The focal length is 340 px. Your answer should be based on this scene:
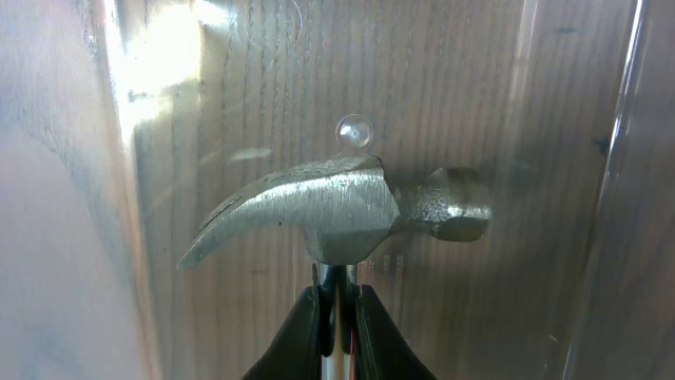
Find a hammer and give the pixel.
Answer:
(338,206)

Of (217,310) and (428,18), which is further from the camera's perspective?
(217,310)

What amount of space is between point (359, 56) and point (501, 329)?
112 mm

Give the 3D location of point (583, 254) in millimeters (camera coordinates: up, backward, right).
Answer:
(-23, -120, 88)

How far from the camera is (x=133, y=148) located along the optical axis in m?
0.119

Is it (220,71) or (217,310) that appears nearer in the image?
(220,71)

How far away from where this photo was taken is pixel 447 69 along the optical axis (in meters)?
0.107

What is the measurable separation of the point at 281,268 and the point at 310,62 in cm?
7.3

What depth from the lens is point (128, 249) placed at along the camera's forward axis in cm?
12.9

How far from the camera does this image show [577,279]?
0.122 m

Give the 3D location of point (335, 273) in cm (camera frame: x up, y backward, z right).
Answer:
(-2.1, -8.3, 0.0)

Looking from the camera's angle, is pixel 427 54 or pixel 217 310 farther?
pixel 217 310

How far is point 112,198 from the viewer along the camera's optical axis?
0.408 ft

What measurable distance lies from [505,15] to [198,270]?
0.136 m

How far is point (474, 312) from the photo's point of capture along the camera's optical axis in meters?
0.128

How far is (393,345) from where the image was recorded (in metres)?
0.065

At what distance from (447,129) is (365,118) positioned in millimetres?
27

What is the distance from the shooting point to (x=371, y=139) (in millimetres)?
114
